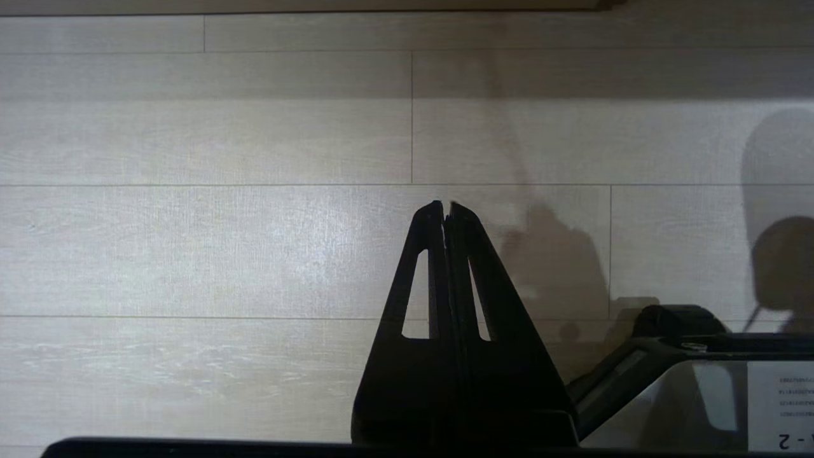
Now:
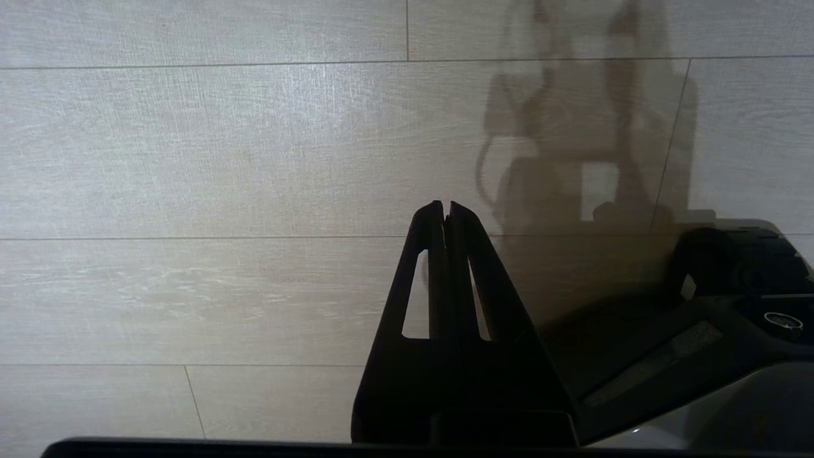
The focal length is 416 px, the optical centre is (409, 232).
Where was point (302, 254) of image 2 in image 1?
[320, 334]
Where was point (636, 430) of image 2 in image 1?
[595, 435]
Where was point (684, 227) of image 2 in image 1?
[636, 312]
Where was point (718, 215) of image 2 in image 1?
[662, 302]
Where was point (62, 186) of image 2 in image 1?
[136, 272]
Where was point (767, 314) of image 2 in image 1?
[683, 343]
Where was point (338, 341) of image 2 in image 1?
[343, 422]
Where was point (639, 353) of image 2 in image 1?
[596, 384]
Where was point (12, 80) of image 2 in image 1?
[129, 193]
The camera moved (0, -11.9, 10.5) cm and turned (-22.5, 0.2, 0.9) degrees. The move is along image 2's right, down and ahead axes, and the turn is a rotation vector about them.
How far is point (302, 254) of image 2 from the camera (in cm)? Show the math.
In image 1: (320, 334)
Lens distortion: small
Corrected for the turn = (320, 334) rotated by (22.5, -0.2, -0.9) degrees = (320, 170)
Shift in y = 170 - 254 = -84 px
Pixels from centre = 170 - 232 = -62 px
Depth = (focal length × move down - pixels from centre × move ahead) / shift = (416 × (-11.9) - (-62) × 10.5) / (-84) = (-4950.4 - (-651)) / (-84) = -4299.4 / (-84) = 51.2 cm
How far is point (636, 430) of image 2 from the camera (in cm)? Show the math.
In image 1: (595, 435)
Lens distortion: small
Corrected for the turn = (595, 435) rotated by (22.5, -0.2, -0.9) degrees = (577, 255)
Shift in y = 255 - 430 = -175 px
Pixels from centre = 255 - 232 = 23 px
Depth = (focal length × move down - pixels from centre × move ahead) / shift = (416 × (-11.9) - 23 × 10.5) / (-175) = (-4950.4 - 241.5) / (-175) = -5191.9 / (-175) = 29.7 cm
